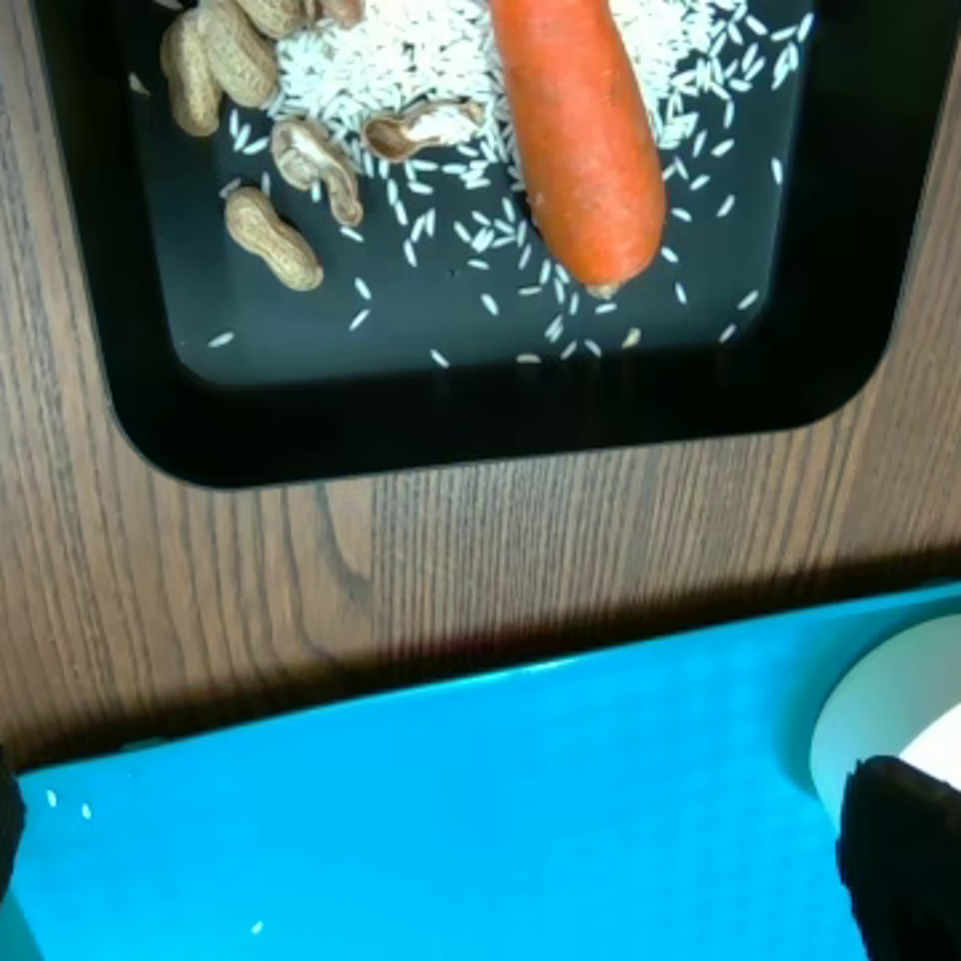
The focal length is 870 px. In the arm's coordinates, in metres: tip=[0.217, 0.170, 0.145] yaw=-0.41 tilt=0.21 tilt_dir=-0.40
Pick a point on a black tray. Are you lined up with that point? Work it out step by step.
Black tray: at (313, 401)
Going straight down, the gripper lands at: (310, 363)
Offset right in the image: about 0.000 m
Offset up in the image: about -0.009 m
Image right, in the arm's axes = (cos(yaw), sin(yaw)) = (cos(-0.41), sin(-0.41)) = (0.917, -0.399)
Image up, in the arm's axes = (-sin(yaw), cos(yaw)) = (0.399, 0.917)
Move = offset right * image right + offset up * image up = 0.000 * (0.917, -0.399) + (-0.009) * (0.399, 0.917) = (-0.004, -0.008) m
New position = tip + move = (0.217, 0.170) + (-0.004, -0.008) = (0.213, 0.162) m
Distance to move = sqrt((-0.004)^2 + (-0.008)^2) = 0.009 m
Lined up (within 0.02 m)? 0.009 < 0.02, so yes
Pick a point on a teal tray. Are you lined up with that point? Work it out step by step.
Teal tray: at (556, 810)
Going straight down, the gripper lands at: (310, 363)
Offset right in the image: about 0.083 m
Offset up in the image: about -0.178 m
Image right, in the arm's axes = (cos(yaw), sin(yaw)) = (cos(-0.41), sin(-0.41)) = (0.917, -0.399)
Image up, in the arm's axes = (-sin(yaw), cos(yaw)) = (0.399, 0.917)
Move = offset right * image right + offset up * image up = 0.083 * (0.917, -0.399) + (-0.178) * (0.399, 0.917) = (0.005, -0.196) m
New position = tip + move = (0.217, 0.170) + (0.005, -0.196) = (0.222, -0.026) m
Distance to move = sqrt(0.005^2 + (-0.196)^2) = 0.196 m
Lined up (within 0.02 m)? 0.196 >= 0.02, so no
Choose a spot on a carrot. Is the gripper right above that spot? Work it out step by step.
Carrot: at (580, 118)
Going straight down, the gripper lands at: (310, 363)
Offset right in the image: about 0.058 m
Offset up in the image: about 0.061 m
Image right, in the arm's axes = (cos(yaw), sin(yaw)) = (cos(-0.41), sin(-0.41)) = (0.917, -0.399)
Image up, in the arm's axes = (-sin(yaw), cos(yaw)) = (0.399, 0.917)
Move = offset right * image right + offset up * image up = 0.058 * (0.917, -0.399) + 0.061 * (0.399, 0.917) = (0.078, 0.033) m
New position = tip + move = (0.217, 0.170) + (0.078, 0.033) = (0.295, 0.203) m
Distance to move = sqrt(0.078^2 + 0.033^2) = 0.085 m
Lined up (within 0.02 m)? 0.085 >= 0.02, so no
